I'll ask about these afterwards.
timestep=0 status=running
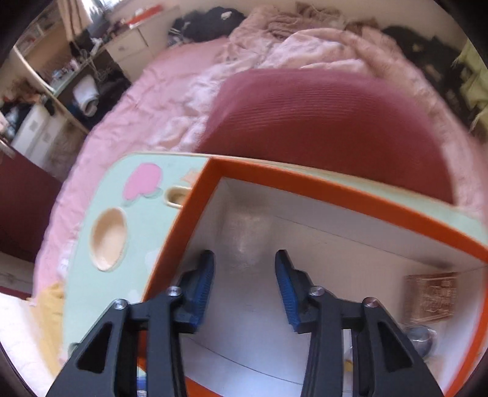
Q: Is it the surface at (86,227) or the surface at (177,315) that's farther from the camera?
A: surface at (86,227)
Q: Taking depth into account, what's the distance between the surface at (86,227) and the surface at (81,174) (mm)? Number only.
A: 565
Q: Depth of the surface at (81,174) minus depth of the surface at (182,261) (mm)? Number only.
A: 420
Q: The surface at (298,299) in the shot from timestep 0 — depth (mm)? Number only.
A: 72
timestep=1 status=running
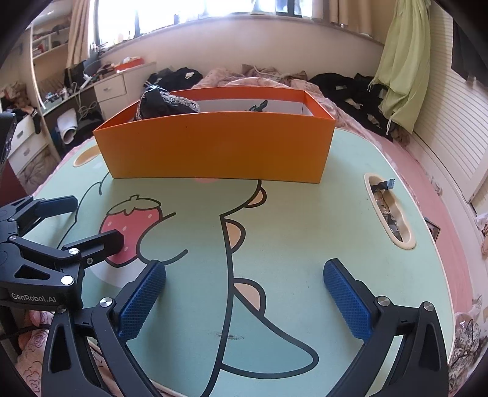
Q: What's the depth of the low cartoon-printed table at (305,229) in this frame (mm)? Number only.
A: 148
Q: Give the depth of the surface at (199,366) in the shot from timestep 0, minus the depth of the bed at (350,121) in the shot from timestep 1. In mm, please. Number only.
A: -596
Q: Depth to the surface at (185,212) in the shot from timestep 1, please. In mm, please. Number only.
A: 160
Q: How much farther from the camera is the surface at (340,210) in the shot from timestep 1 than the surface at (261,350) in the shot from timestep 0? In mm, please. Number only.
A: 61
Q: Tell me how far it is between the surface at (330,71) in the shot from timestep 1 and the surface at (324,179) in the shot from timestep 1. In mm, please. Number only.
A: 1357
